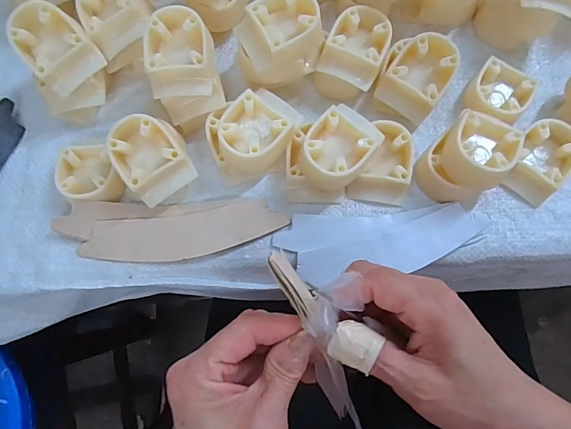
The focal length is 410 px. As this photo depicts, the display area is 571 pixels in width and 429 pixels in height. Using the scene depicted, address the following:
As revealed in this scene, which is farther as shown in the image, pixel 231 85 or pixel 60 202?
pixel 231 85

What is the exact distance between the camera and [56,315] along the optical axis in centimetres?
33.6

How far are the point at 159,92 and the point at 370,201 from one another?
0.180 m

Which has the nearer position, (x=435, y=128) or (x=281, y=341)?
(x=281, y=341)

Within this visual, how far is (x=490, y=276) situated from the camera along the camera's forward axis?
13.29 inches

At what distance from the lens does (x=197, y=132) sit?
1.110ft

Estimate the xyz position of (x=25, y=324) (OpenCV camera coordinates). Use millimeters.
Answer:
(-212, 89, 331)

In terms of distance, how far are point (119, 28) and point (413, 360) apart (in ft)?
1.013

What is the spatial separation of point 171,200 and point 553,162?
30.5cm

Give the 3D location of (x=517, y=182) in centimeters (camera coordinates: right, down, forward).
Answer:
(18.1, -2.5, 31.7)

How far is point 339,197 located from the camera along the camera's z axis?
1.050 ft

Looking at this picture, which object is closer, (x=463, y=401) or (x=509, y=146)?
(x=463, y=401)

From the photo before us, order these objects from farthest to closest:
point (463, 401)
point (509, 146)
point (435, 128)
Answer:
point (435, 128) → point (509, 146) → point (463, 401)

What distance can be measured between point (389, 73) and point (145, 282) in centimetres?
24.6

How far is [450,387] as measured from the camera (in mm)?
195

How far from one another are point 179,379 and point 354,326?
0.091 metres

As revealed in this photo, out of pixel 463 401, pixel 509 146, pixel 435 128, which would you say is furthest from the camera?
pixel 435 128

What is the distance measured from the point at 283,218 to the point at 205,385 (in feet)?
0.480

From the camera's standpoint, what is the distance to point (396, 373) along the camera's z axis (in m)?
0.200

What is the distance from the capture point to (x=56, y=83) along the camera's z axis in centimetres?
30.8

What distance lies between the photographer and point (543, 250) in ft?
1.006

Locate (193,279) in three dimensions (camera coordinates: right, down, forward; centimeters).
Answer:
(-7.1, 5.0, 31.4)

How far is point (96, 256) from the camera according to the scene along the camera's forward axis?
0.309 metres
